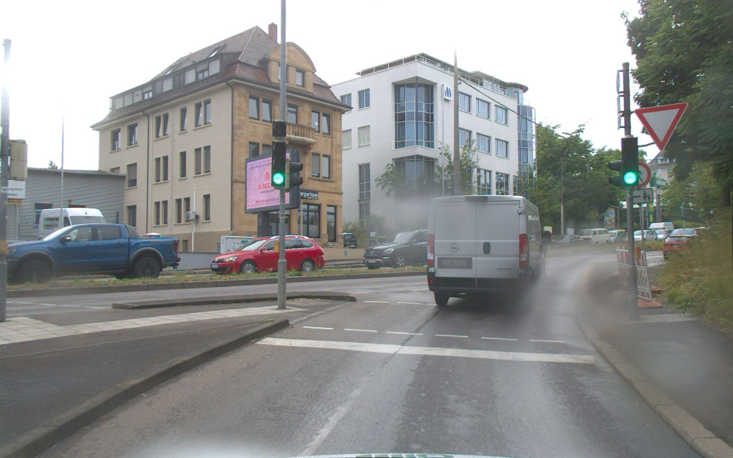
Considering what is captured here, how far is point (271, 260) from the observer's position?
22567 mm

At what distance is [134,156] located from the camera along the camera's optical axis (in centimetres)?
5057

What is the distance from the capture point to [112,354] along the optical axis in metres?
6.71

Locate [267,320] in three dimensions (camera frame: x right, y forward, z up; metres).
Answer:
(-1.60, 9.37, -1.37)

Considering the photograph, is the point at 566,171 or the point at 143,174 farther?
the point at 566,171

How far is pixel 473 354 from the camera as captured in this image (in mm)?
7629

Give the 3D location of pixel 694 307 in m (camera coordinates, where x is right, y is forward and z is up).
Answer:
(5.49, 10.53, -1.34)

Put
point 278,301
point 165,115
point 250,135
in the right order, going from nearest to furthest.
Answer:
point 278,301 → point 250,135 → point 165,115

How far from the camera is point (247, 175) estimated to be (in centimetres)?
4159

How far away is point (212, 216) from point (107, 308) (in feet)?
104

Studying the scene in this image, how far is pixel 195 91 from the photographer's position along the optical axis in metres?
43.6

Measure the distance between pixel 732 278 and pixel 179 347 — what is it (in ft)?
31.0

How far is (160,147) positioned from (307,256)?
28.4 metres

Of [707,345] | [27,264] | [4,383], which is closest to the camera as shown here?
[4,383]

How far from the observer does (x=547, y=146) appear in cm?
7741

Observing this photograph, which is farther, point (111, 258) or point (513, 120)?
point (513, 120)

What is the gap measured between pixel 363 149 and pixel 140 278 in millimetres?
41886

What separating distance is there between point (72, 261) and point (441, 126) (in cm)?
4318

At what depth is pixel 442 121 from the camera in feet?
189

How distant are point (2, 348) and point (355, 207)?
5193 centimetres

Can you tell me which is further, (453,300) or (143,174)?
(143,174)

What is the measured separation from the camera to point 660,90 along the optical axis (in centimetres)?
2360

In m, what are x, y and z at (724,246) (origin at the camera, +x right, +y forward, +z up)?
(8.28, 14.51, -0.47)
